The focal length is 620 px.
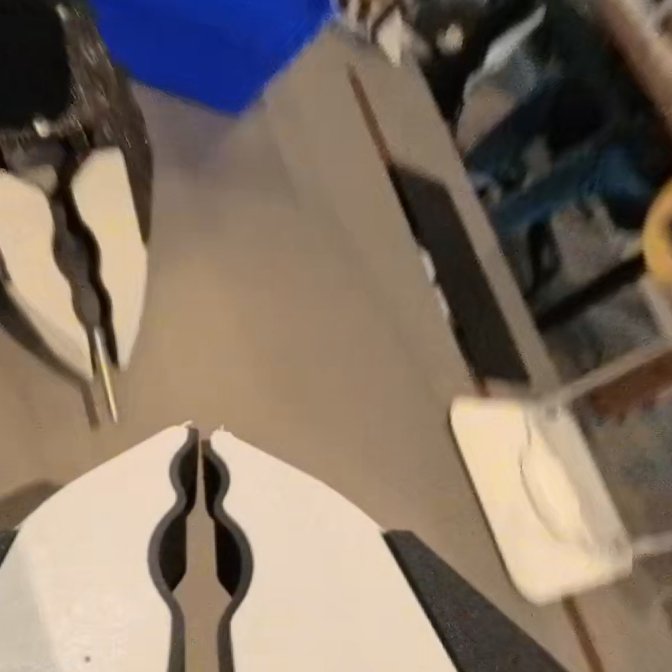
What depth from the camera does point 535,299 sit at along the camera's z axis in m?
2.89

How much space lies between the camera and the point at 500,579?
46.8 centimetres

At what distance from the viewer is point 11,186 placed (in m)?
0.25

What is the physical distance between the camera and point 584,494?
2.047 feet

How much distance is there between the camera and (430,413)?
0.52 meters

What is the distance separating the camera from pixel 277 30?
48.8 centimetres

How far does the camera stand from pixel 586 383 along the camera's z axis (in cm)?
59.3

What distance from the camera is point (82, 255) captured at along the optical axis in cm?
36.0

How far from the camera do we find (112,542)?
83 mm
